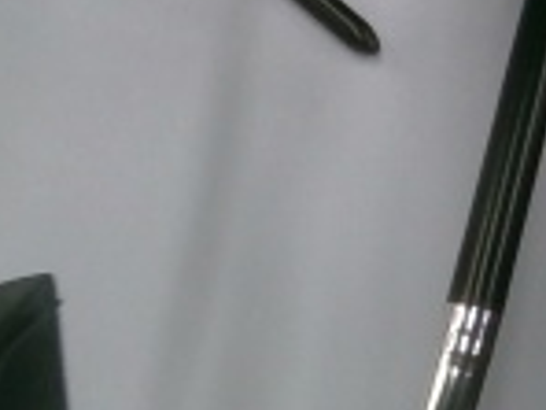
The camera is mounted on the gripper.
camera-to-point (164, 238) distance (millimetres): 183
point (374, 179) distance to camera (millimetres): 188
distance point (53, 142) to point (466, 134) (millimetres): 98
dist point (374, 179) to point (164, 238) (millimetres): 51
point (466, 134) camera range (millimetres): 192
